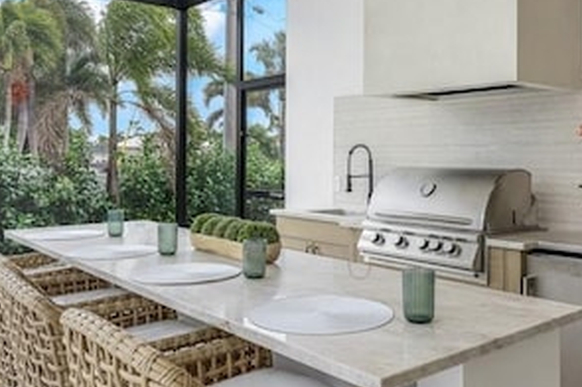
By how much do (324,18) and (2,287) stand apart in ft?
10.7

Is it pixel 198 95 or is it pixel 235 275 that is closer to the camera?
pixel 235 275

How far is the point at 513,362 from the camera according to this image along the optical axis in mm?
1384

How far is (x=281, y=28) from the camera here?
16.9 feet

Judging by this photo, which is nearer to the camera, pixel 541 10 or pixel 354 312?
pixel 354 312

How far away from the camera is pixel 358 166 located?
4.30m

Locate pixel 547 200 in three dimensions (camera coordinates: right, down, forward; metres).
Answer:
(1.32, 0.03, 3.16)

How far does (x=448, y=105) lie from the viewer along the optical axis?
3.63 metres

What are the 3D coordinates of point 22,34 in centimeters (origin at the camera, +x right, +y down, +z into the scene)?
(-231, -139, 557)

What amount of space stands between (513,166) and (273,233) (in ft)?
5.66

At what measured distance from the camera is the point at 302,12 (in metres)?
4.77

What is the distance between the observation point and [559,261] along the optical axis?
2.55 meters

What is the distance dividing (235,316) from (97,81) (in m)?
4.92

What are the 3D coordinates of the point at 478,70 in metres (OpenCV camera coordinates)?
(0.90, -0.59, 2.92)

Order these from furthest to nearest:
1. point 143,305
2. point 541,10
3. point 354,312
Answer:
point 541,10
point 143,305
point 354,312

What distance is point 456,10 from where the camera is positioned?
3.02 metres

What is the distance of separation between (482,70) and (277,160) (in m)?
2.59

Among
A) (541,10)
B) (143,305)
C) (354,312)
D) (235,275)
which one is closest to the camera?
(354,312)

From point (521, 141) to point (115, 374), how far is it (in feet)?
8.74

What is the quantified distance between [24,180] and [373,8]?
3.68m

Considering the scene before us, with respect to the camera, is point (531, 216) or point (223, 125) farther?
point (223, 125)

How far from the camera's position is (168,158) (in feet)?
20.9

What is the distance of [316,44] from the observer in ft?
15.2
